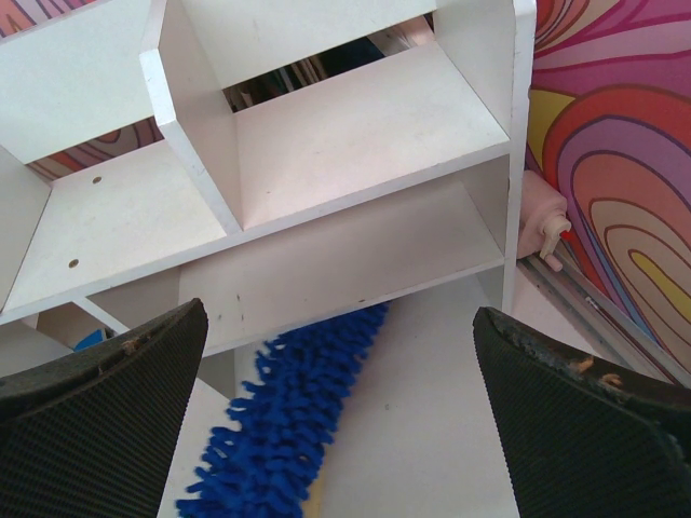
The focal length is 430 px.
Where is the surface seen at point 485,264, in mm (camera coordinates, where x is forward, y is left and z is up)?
(373, -123, -1)

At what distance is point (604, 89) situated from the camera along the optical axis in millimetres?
340

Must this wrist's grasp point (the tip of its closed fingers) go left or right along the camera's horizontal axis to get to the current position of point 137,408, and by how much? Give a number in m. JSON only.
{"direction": "left", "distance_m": 0.048}

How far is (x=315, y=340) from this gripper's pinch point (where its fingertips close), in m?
0.260

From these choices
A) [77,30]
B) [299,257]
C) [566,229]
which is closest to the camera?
[77,30]

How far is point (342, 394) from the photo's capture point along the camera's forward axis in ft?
1.257

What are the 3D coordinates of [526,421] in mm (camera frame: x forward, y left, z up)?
(108, -46, -40)

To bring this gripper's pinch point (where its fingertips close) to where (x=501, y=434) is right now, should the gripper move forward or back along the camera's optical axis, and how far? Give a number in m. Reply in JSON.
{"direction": "back", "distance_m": 0.024}

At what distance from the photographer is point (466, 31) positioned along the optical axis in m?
0.281

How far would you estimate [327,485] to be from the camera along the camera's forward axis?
1.357 feet

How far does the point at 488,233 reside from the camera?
0.388 meters

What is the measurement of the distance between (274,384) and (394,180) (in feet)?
0.676

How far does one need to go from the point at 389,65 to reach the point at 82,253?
28.3 cm

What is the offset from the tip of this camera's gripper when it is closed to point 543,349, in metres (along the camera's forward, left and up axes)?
(-0.047, -0.050, -0.003)

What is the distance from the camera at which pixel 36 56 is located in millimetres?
300

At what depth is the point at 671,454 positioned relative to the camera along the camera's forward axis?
0.061 metres

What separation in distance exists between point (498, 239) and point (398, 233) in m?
0.092

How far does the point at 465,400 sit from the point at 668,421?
390 mm

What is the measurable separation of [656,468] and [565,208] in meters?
0.459

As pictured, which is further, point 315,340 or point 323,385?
point 315,340

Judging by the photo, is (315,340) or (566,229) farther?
(566,229)

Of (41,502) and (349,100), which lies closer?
(41,502)

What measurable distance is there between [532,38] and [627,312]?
0.376 m

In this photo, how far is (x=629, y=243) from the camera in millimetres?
408

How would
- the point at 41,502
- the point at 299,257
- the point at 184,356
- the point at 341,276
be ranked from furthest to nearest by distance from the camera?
the point at 299,257, the point at 341,276, the point at 184,356, the point at 41,502

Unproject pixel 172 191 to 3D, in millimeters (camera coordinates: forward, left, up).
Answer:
(333, 135, 56)

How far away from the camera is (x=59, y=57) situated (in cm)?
30.3
